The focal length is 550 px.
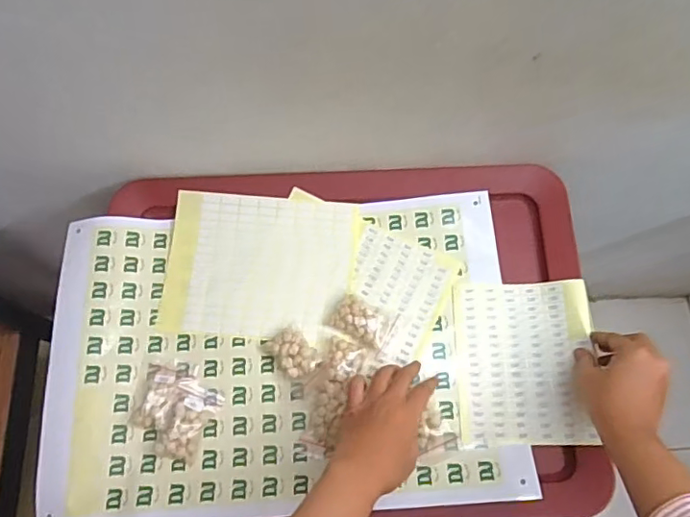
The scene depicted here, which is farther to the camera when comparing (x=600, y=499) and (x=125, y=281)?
(x=125, y=281)

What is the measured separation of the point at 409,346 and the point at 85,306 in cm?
35.0

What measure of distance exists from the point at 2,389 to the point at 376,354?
54.4cm

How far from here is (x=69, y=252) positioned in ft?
2.019

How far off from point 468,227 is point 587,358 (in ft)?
0.609

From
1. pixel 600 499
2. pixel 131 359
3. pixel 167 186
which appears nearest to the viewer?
pixel 600 499

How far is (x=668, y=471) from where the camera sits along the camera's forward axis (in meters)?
0.409

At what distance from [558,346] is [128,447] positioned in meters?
0.451

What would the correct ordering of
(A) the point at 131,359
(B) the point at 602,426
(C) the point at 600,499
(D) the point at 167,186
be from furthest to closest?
(D) the point at 167,186 → (A) the point at 131,359 → (C) the point at 600,499 → (B) the point at 602,426

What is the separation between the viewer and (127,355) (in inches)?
23.03

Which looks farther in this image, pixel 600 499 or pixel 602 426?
pixel 600 499

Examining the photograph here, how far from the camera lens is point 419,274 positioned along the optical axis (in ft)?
1.998

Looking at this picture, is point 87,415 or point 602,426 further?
point 87,415

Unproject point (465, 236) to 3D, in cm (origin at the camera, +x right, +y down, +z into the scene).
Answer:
(13.6, -2.4, 61.9)

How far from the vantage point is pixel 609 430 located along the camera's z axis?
453 mm

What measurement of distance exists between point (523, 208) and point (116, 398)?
0.486 meters

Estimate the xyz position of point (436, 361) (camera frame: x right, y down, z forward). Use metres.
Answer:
(0.096, 0.108, 0.575)

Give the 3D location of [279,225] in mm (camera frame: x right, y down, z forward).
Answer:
(-75, -38, 629)

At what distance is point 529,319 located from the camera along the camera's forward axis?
23.07 inches

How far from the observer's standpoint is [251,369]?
581 mm

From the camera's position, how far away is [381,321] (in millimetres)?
578

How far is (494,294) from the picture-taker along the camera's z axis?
59.8cm

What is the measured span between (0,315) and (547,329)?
692 millimetres
